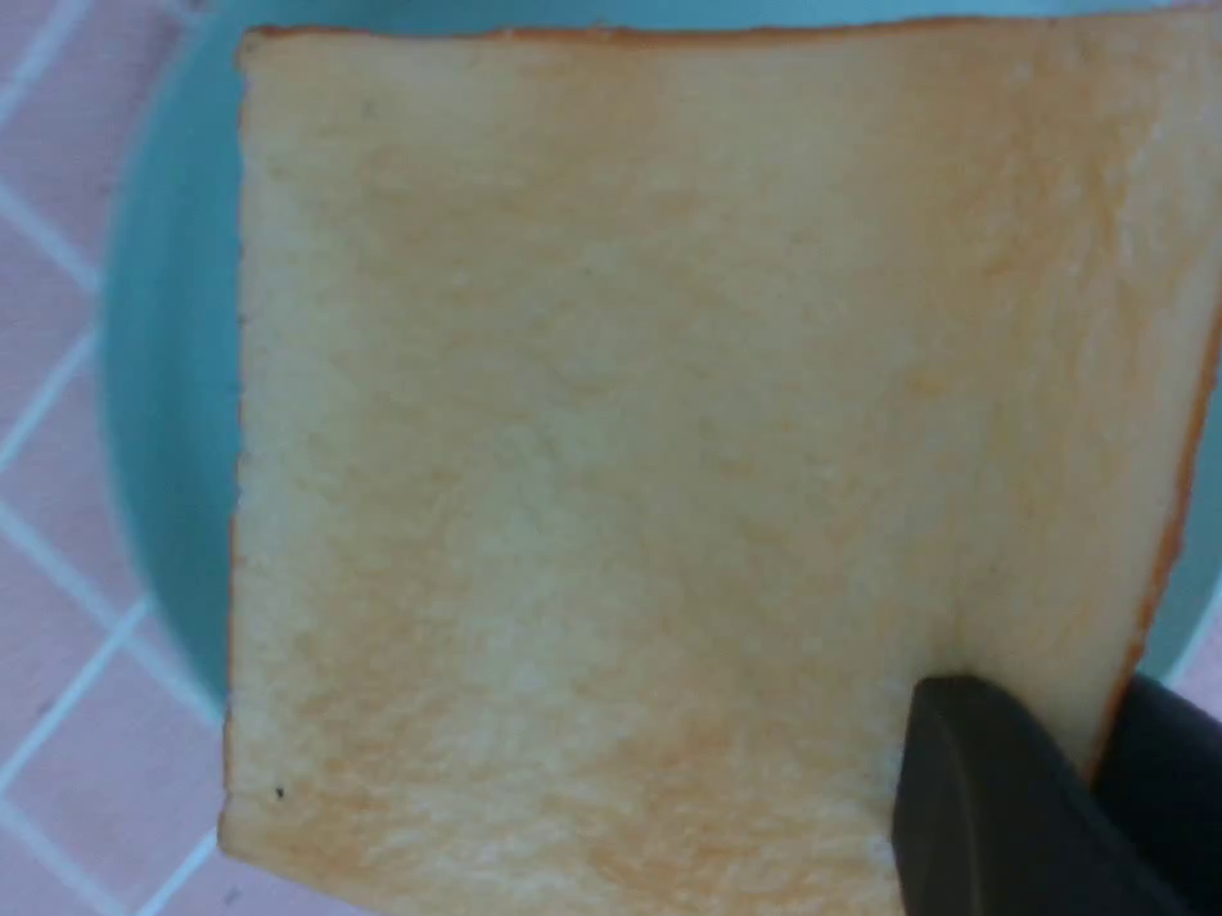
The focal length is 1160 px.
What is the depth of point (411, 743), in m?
0.140
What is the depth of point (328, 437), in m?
0.138
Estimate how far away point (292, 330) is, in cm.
13.6
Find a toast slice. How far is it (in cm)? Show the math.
Pixel: (652, 450)
Opposite edges: (239, 462), (1191, 462)
Size in pixels = 1191 - 239 = 952 px
Physical size ≈ 10.4 cm
Depth = focal length × physical size / size in pixels = 1160 × 10.4 / 952 = 12.7 cm
